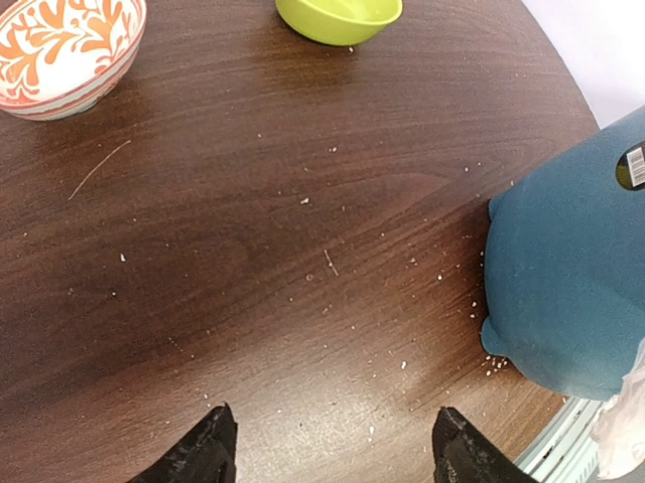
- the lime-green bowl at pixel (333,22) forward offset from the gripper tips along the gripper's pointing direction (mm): 199
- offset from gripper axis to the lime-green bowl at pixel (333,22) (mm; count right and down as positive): [-2, -154]
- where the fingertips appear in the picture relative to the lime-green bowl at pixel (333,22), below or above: below
